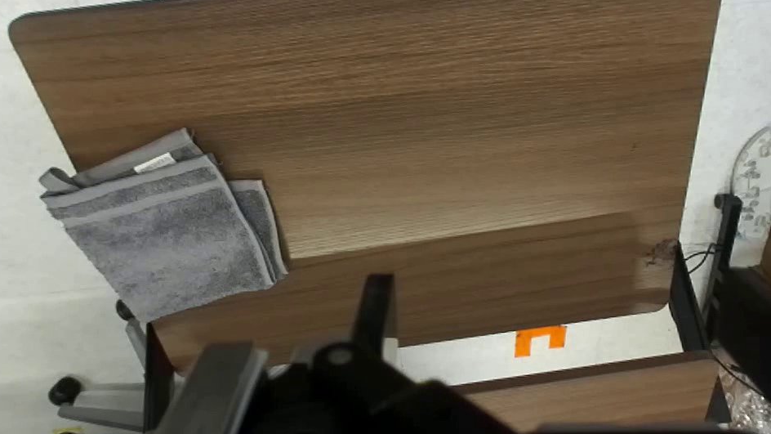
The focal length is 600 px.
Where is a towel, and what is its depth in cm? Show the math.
Position in the image: (166, 238)
Edges: (83, 252), (266, 196)
Size in the image = sqrt((266 - 83)^2 + (252 - 196)^2) = 191 px
Real size: about 18.3 cm
Distance from the camera = focal length * real size / size in the image = 600 * 18.3 / 191 = 57.5 cm
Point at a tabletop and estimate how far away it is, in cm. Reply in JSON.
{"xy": [443, 96], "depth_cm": 55.3}
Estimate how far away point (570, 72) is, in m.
0.55
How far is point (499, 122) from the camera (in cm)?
57.5
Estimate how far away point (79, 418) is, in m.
1.38
